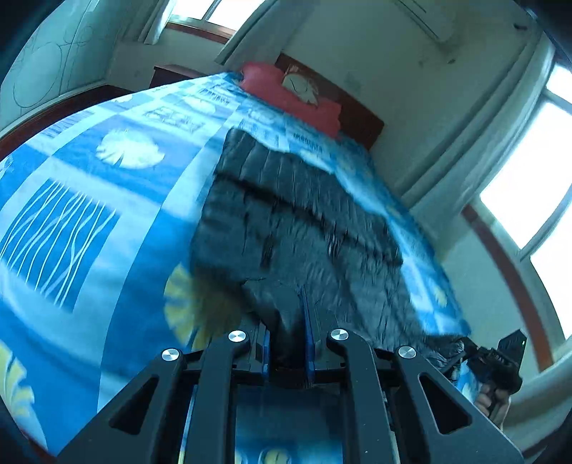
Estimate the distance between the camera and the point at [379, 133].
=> ~1762 mm
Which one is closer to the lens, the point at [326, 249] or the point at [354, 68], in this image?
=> The point at [326, 249]
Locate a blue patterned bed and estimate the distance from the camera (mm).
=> [107, 221], 200 mm
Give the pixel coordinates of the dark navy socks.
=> No dark navy socks in this image
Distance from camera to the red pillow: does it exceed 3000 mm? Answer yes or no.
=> No
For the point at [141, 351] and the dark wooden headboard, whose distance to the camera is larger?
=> The dark wooden headboard
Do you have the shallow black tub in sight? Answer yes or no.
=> No
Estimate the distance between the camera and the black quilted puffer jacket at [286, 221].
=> ~382 mm
